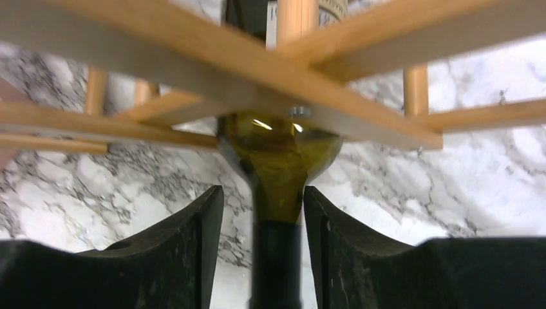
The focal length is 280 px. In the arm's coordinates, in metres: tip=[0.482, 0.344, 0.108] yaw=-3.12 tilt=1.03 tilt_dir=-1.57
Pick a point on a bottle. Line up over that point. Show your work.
Bottle: pixel (279, 152)
Going straight down, the gripper lands at: (264, 191)
Error right in the picture ≈ 0.007 m
Error up in the picture ≈ 0.018 m
Picture right, in the arm's axes = (cos(yaw), sin(yaw)) = (cos(-3.12), sin(-3.12)) = (-1.000, -0.022)
Picture up, in the arm's axes = (-sin(yaw), cos(yaw)) = (0.022, -1.000)
Move = error right · picture right + error up · picture up = 0.007 · (-1.000, -0.022) + 0.018 · (0.022, -1.000) = (-0.007, -0.018) m
New position = tip + move = (0.482, 0.344) + (-0.007, -0.018) = (0.475, 0.326) m
Distance to move = √((-0.007)² + (-0.018)²) = 0.019 m
Lined up already (within 0.02 m)? 0.019 < 0.02, so yes
